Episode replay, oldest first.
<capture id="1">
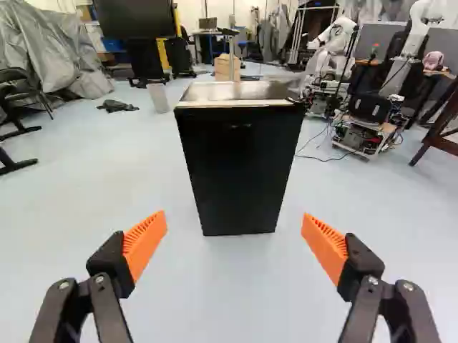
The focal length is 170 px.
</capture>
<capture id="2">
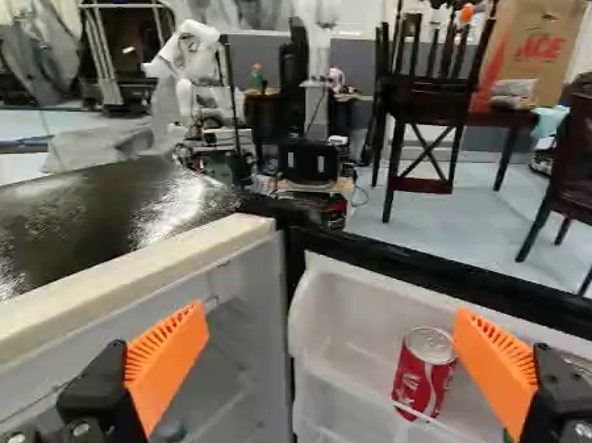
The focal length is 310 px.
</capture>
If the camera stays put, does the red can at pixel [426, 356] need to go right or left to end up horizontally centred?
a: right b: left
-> b: left
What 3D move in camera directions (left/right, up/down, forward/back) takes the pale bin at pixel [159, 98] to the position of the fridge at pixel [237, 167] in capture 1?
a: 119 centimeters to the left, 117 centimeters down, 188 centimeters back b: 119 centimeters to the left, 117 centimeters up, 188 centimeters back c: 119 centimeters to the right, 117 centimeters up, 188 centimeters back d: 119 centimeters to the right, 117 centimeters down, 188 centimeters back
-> d: 119 centimeters to the right, 117 centimeters down, 188 centimeters back
